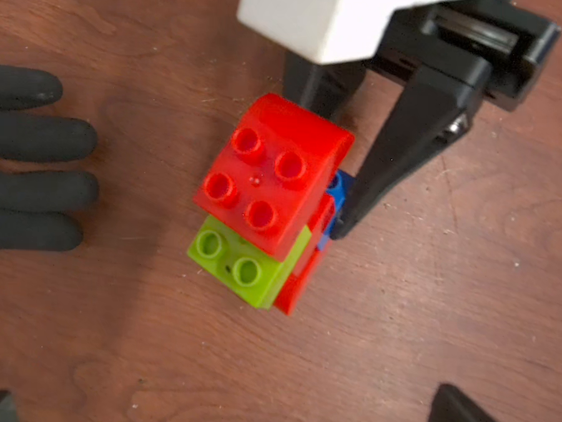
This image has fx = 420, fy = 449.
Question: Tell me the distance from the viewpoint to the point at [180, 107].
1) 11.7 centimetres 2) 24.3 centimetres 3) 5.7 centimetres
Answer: 2

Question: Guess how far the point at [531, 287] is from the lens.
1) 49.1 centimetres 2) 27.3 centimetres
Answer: 2

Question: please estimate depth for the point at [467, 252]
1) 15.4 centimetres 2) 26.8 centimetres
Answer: 2

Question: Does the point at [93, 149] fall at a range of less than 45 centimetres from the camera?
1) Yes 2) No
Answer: 1

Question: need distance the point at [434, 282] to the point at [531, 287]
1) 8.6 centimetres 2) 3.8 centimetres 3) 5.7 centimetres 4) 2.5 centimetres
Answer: 3

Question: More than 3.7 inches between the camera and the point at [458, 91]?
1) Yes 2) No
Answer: 1

